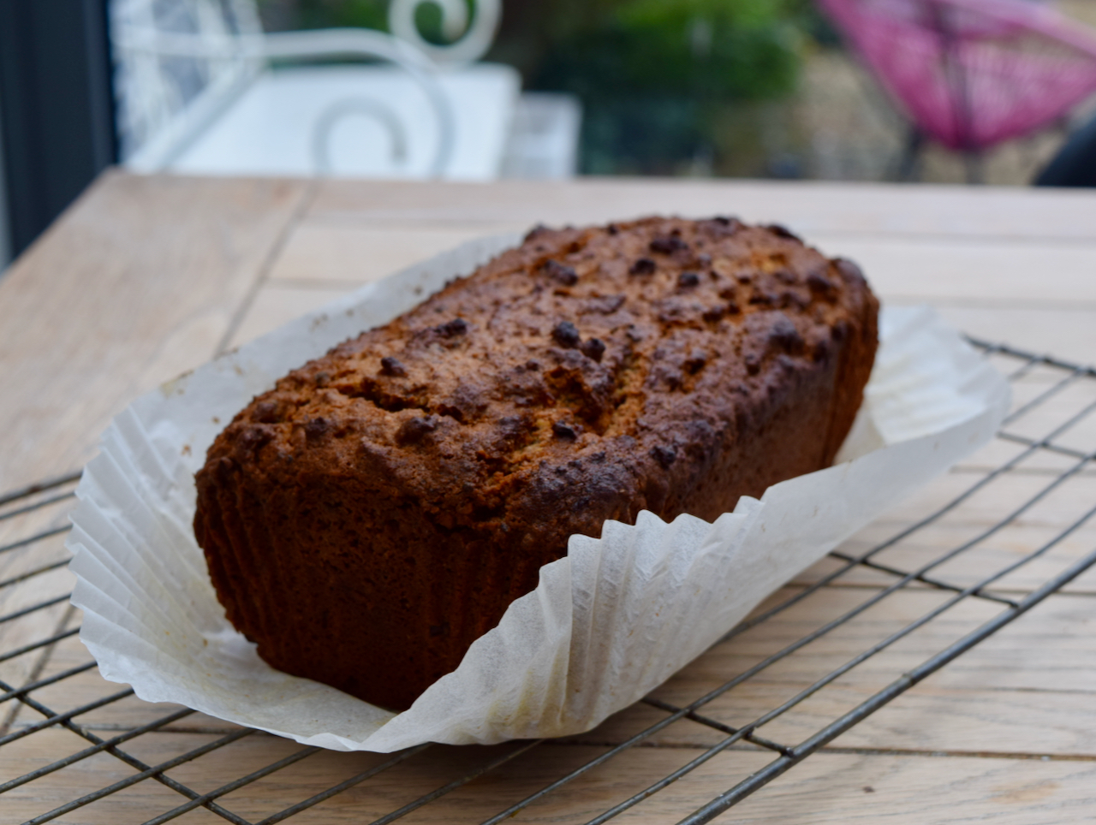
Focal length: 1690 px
Q: What's the depth of the surface at x=288, y=356 in this frame?
A: Its depth is about 55.4 cm.
Q: Estimate the real-world distance between the surface at x=807, y=490 and the loaf cake at x=523, y=437.
A: Roughly 8.0 cm.
Q: What is the distance between the camera and the loaf cake at x=523, y=437?
A: About 45.4 cm from the camera.
Q: Checking: how far is the surface at x=230, y=496 from my camera right now?
A: About 46.3 cm from the camera.
Q: For this image, is the surface at x=807, y=490 less than 60 cm away from the camera?
A: yes
Q: Please tell me the depth of the surface at x=319, y=510 as seen from the camera.
A: The camera is 45.0 cm from the surface at x=319, y=510.
Q: how far between the surface at x=319, y=510 and the surface at x=230, y=496
A: I get 2.9 cm.
